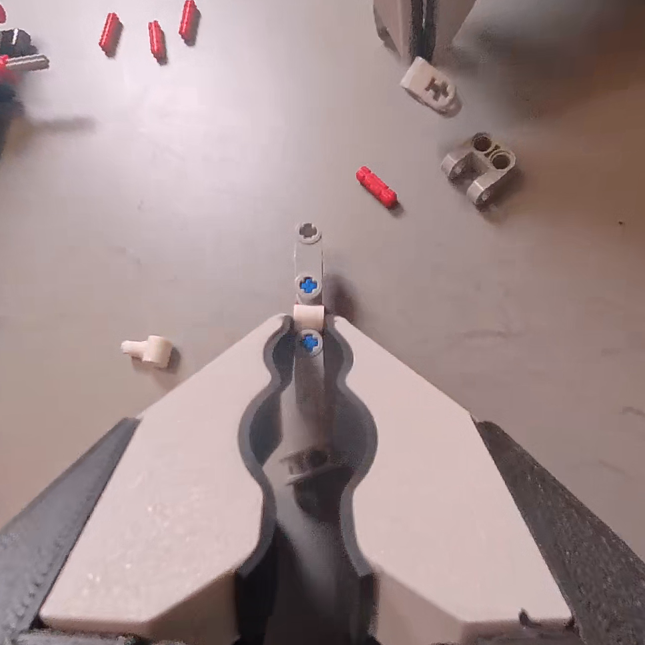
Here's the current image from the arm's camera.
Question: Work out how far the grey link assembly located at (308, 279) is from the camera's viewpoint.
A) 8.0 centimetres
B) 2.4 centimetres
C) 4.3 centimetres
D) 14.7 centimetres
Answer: D

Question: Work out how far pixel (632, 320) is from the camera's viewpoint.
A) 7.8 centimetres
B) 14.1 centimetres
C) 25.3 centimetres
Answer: B

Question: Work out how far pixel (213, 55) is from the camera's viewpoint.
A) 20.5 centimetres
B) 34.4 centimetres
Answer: A

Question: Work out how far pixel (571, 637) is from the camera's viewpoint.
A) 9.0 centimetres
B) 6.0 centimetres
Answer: B

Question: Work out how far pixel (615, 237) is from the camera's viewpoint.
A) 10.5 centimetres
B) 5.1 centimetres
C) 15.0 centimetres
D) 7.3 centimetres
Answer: C

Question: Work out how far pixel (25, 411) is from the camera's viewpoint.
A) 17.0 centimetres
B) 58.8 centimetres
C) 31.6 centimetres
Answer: A

